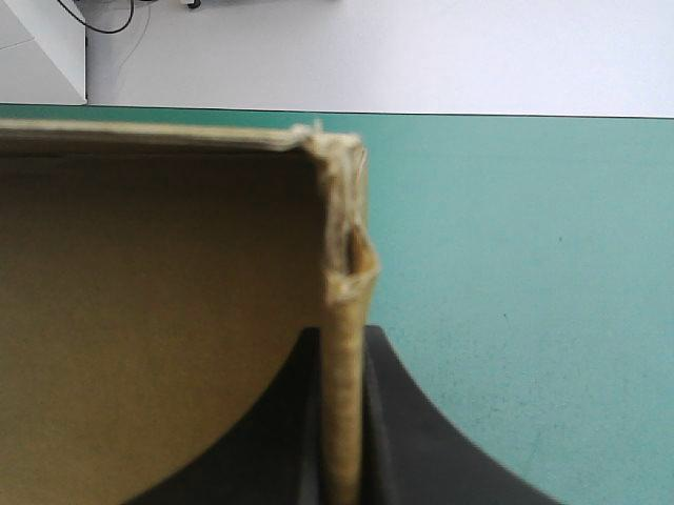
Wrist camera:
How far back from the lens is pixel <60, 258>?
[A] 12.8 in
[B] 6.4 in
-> [B] 6.4 in
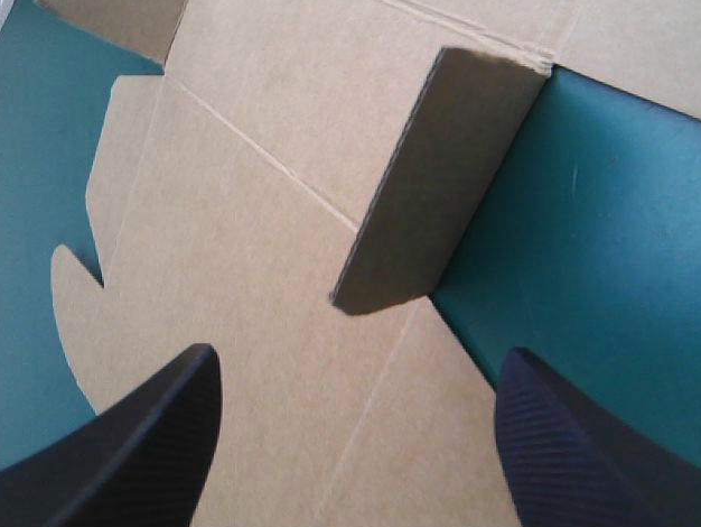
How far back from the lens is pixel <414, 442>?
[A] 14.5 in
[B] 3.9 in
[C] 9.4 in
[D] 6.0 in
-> [C] 9.4 in
